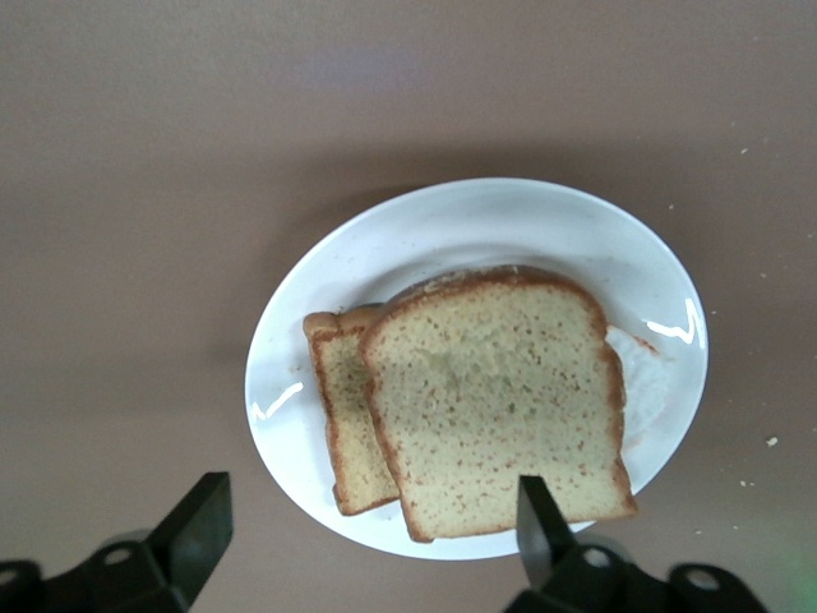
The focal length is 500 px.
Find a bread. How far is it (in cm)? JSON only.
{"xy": [498, 383], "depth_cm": 20.7}
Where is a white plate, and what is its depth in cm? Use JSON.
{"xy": [457, 224], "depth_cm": 20.9}
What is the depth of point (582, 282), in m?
0.227
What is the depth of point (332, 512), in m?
0.265
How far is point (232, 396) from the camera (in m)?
0.272
